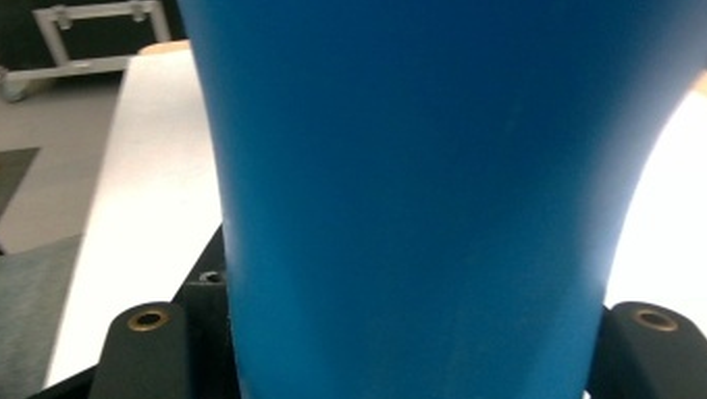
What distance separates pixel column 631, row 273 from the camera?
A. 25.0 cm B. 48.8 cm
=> A
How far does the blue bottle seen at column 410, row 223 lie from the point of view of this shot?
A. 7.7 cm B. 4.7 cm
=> B
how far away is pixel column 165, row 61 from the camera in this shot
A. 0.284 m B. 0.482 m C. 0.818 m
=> B
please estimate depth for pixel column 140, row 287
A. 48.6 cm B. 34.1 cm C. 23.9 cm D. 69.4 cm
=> C
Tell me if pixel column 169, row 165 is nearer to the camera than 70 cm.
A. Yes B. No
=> A
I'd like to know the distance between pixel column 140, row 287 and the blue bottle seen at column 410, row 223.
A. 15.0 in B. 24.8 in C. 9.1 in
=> C
